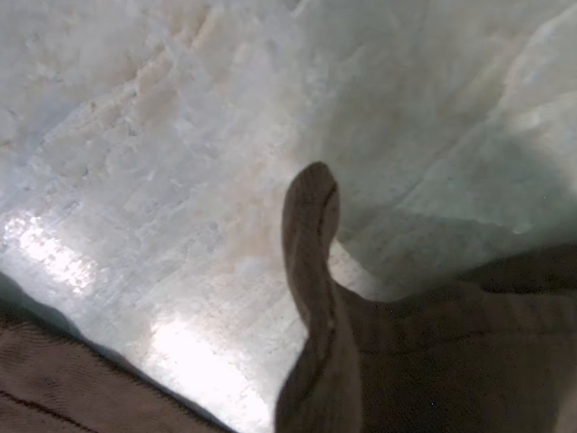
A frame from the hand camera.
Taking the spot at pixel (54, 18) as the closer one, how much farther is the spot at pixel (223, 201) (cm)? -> Approx. 2.8 cm
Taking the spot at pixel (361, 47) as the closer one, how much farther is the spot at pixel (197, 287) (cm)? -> Approx. 2.8 cm
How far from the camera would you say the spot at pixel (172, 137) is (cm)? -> Approx. 12.5 cm
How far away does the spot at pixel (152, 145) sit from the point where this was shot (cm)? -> Approx. 12.5 cm
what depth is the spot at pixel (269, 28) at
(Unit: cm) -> Approx. 11.5 cm
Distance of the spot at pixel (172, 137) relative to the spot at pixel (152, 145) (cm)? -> Approx. 0.6 cm
